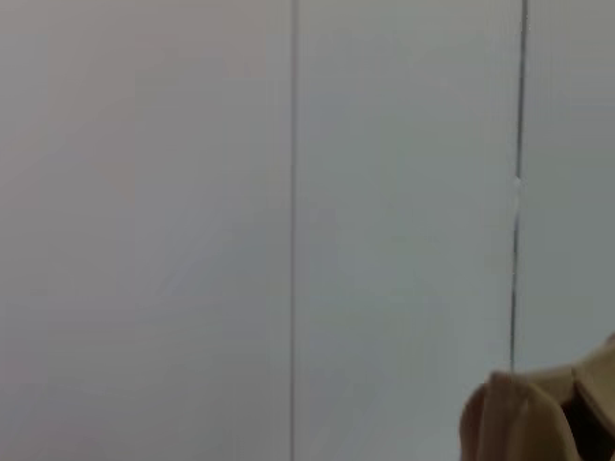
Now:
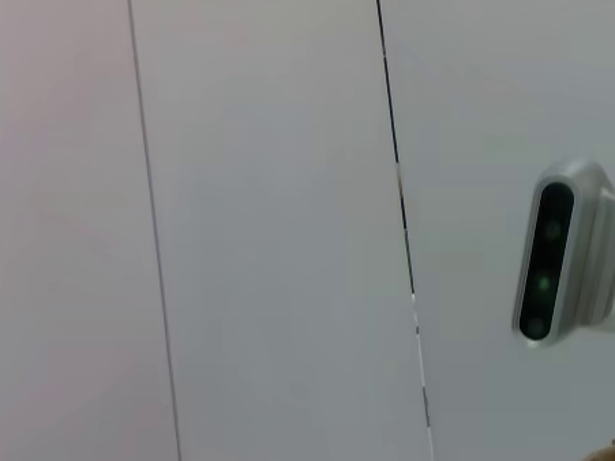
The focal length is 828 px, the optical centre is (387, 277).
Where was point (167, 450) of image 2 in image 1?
[282, 261]
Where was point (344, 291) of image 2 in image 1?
[453, 145]
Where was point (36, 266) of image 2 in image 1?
[187, 70]
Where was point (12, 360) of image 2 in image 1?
[163, 153]
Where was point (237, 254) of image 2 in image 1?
[361, 91]
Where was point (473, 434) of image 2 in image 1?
[556, 303]
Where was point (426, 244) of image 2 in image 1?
[537, 112]
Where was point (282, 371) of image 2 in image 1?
[388, 211]
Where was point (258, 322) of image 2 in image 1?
[372, 160]
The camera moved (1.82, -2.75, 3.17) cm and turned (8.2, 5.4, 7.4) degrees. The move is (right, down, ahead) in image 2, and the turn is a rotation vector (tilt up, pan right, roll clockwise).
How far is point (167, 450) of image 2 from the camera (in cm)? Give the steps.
Same point in image 1: (282, 261)
Lens distortion: small
With the camera's turn undone = (282, 261) rotated by (-8.2, -5.4, -7.4) degrees = (207, 400)
Disparity in y = 400 - 450 = -50 px
Pixels from centre = 400 - 277 = 123 px
Depth = (focal length * move down - pixels from centre * move ahead) / disparity = (828 * (-2.75) - 123 * 3.17) / (-50) = (-2277 - 389.91) / (-50) = -2666.91 / (-50) = 53.3 cm
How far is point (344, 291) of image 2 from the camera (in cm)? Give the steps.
Same point in image 1: (453, 145)
Lens distortion: small
With the camera's turn undone = (453, 145) rotated by (-8.2, -5.4, -7.4) degrees = (365, 262)
Disparity in y = 262 - 291 = -29 px
Pixels from centre = 262 - 277 = -15 px
Depth = (focal length * move down - pixels from centre * move ahead) / disparity = (828 * (-2.75) - (-15) * 3.17) / (-29) = (-2277 - (-47.55)) / (-29) = -2229.45 / (-29) = 76.9 cm
